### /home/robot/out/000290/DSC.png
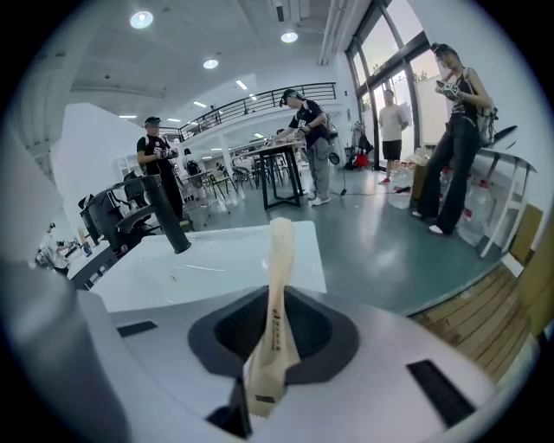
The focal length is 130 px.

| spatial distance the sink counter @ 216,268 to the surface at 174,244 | 141mm. |
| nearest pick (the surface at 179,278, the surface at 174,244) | The surface at 179,278. |
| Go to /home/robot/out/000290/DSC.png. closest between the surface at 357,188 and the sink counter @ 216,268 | The sink counter @ 216,268. |
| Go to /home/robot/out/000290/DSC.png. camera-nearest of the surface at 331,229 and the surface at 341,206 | The surface at 331,229. |
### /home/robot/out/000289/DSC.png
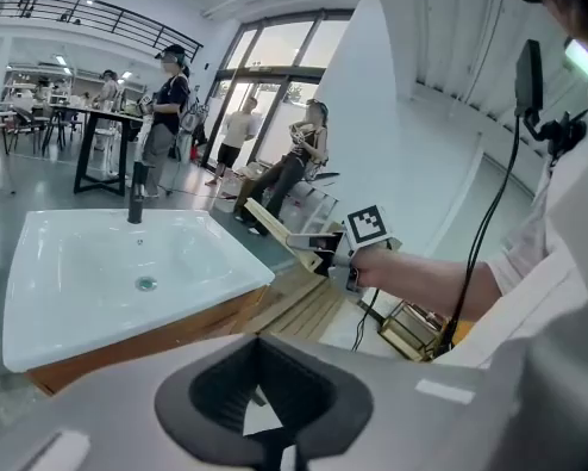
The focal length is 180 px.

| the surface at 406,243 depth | 2105mm. |
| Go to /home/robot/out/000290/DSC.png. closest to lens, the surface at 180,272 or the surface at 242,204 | The surface at 180,272. |
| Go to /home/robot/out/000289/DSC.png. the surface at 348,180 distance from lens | 2366mm. |
